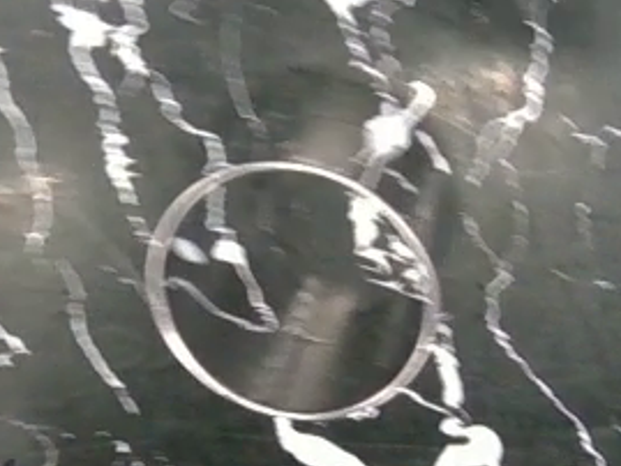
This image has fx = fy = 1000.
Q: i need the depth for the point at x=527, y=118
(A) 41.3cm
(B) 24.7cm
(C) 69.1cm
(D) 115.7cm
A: (B) 24.7cm
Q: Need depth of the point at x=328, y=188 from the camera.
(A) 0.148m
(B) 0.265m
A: (B) 0.265m
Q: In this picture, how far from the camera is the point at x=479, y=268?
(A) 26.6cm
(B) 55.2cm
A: (A) 26.6cm
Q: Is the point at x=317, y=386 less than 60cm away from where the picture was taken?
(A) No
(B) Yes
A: (B) Yes
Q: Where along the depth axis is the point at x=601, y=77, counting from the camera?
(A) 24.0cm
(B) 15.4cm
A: (A) 24.0cm
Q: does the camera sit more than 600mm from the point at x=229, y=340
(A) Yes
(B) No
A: (B) No
